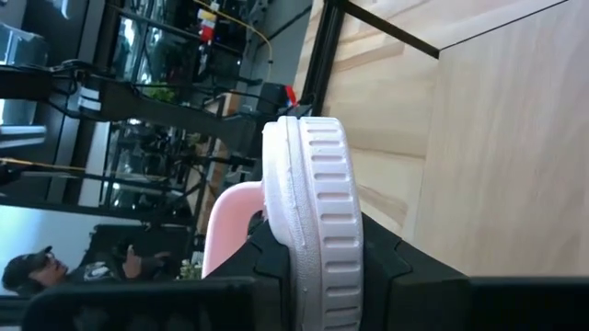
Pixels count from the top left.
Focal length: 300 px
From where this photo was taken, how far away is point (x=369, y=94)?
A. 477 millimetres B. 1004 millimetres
A
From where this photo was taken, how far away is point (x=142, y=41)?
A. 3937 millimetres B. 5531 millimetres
A
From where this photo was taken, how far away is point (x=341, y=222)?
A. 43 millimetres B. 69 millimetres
B
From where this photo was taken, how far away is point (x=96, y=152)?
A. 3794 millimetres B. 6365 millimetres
A
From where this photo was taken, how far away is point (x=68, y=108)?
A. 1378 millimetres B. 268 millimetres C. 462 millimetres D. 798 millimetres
C
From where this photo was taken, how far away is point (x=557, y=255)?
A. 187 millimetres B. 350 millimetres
A
